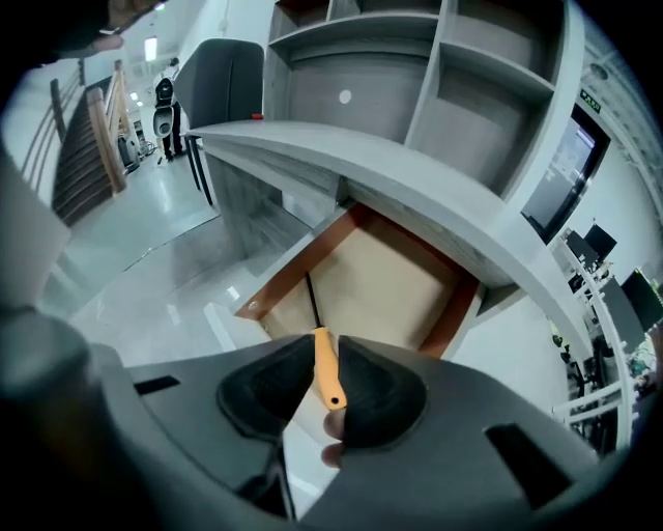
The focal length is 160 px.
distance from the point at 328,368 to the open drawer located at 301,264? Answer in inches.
About 4.9 in apart.
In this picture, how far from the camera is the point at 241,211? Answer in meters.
Approximately 0.695 m.
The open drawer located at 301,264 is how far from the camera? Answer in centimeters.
19.2 cm from the camera.
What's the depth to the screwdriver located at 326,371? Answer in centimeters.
That's 14.8 cm.
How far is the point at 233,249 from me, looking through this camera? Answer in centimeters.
It's about 81.7 cm away.
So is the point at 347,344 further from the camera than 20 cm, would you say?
no
